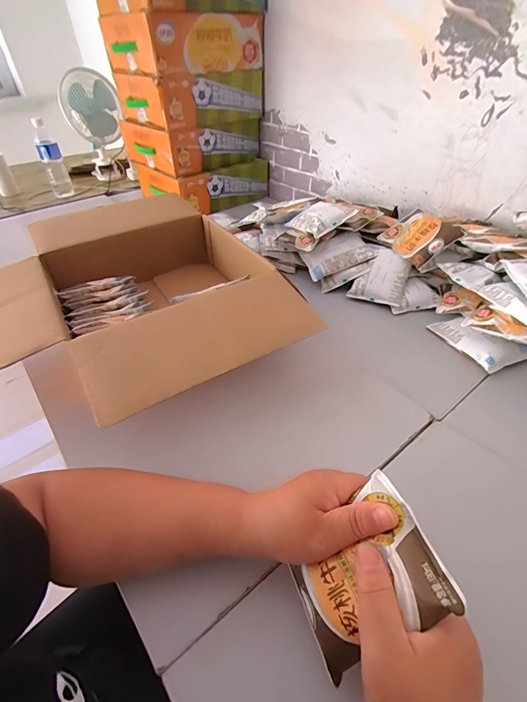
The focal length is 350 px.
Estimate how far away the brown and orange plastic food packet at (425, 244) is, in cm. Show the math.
Edge pixels: (377, 239), (463, 233)
Physical size ≈ 15.9 cm
Size in pixels = √((463 - 377)² + (239 - 233)²) = 86 px
Distance from the camera = focal length · physical size / size in pixels = 350 · 15.9 / 86 = 64.7 cm
